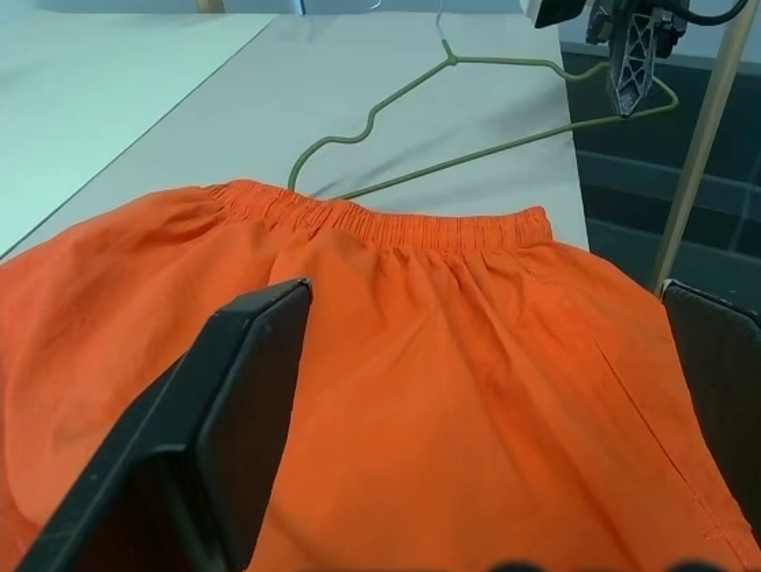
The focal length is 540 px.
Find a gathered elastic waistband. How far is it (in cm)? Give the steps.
Pixel: (255, 201)
Edges: (221, 205), (551, 236)
Apparent size = sqrt((551 - 221)^2 + (236 - 205)^2) = 331 px
True size: about 20.9 cm
Depth = focal length * true size / apparent size = 540 * 20.9 / 331 = 34.1 cm
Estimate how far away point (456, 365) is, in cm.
24.0
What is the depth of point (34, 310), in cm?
27.1
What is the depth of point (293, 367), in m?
0.094
